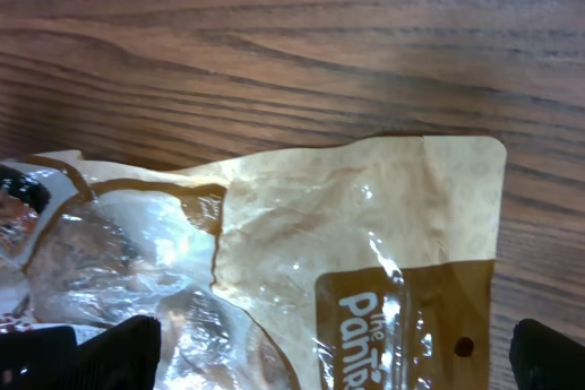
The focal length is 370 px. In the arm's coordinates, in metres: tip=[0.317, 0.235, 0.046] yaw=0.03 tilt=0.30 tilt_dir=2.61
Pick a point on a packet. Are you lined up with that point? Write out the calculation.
Packet: pixel (344, 267)
Going straight down, the gripper lands at: (368, 263)
Error right in the image ≈ -0.009 m
Error up in the image ≈ -0.002 m
Image right, in the arm's axes = (cos(yaw), sin(yaw)) = (cos(0.03), sin(0.03)) = (1.000, 0.030)
Image up, in the arm's axes = (-sin(yaw), cos(yaw)) = (-0.030, 1.000)
Move = error right × image right + error up × image up = -0.009 × (1.000, 0.030) + (-0.002) × (-0.030, 1.000) = (-0.009, -0.002) m
New position = tip + move = (0.317, 0.235) + (-0.009, -0.002) = (0.308, 0.233) m
Distance to move = √((-0.009)² + (-0.002)²) = 0.009 m
Lined up (within 0.02 m)? 0.009 < 0.02, so yes
